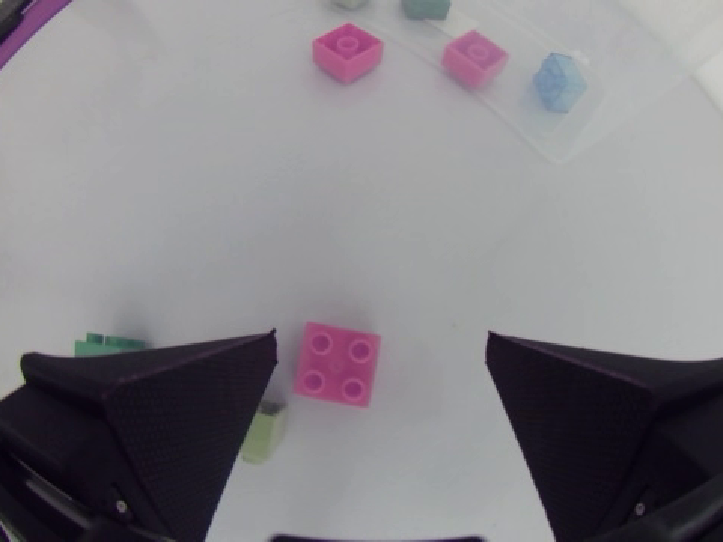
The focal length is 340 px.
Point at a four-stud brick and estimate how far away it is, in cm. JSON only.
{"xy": [336, 363], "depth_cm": 13.3}
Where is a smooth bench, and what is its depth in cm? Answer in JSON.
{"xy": [597, 226], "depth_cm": 19.0}
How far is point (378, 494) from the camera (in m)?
0.133
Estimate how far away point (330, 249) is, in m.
0.165
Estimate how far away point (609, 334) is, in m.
0.170
